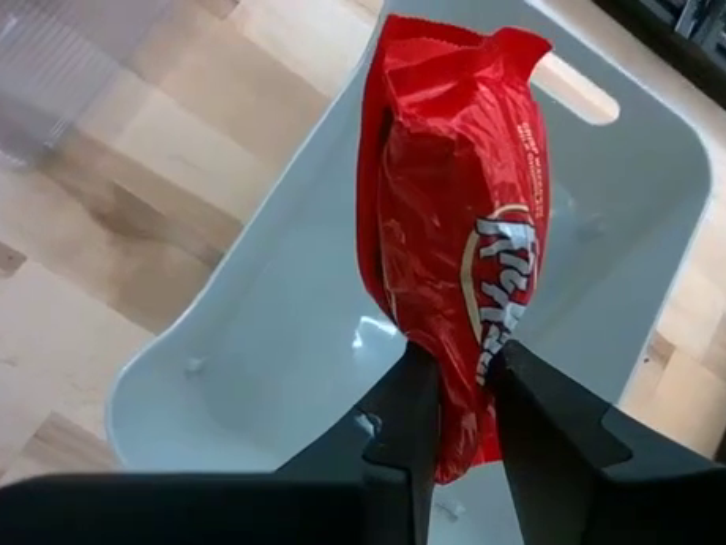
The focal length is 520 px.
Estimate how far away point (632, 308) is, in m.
0.19
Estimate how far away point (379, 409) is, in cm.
7.4
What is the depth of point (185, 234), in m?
0.22
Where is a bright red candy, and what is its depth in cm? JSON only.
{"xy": [452, 184], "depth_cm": 8.8}
